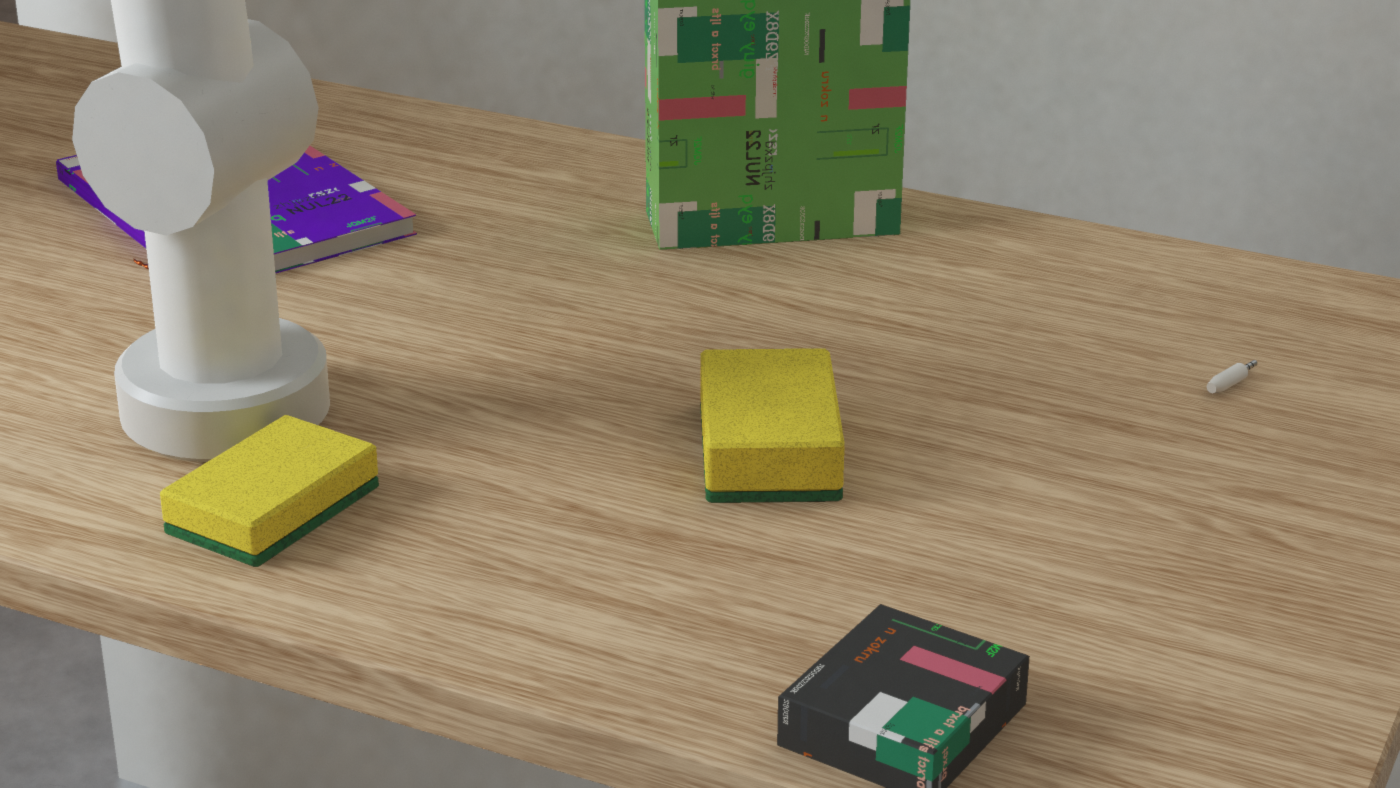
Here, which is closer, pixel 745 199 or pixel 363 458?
pixel 363 458

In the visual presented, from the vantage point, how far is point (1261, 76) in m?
1.634

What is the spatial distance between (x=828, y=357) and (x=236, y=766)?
1263 mm

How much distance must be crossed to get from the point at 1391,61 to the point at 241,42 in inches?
30.68

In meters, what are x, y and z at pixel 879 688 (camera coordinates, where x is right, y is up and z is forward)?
(0.075, -0.123, 1.030)

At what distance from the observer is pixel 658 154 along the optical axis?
4.760 feet

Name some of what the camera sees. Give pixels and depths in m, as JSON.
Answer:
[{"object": "sponge", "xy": [770, 426], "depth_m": 1.216}, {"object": "box", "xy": [903, 701], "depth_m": 1.022}]

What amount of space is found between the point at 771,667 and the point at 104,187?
0.406 m

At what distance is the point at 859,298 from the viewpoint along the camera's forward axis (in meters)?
1.421

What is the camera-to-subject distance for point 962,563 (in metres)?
1.167

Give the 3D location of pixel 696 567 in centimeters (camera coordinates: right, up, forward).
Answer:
(-0.2, -8.2, 116.4)

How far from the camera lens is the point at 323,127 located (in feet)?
5.418

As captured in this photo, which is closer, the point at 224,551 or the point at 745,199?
the point at 224,551

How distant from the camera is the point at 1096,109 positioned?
1.695 m

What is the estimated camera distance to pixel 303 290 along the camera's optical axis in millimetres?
1429

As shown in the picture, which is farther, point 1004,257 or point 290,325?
point 1004,257

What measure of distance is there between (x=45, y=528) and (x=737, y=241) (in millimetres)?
472

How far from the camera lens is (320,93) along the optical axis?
170.7cm
